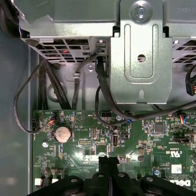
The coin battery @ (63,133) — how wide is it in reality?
20 mm.
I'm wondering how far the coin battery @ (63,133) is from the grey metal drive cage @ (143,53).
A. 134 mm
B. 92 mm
A
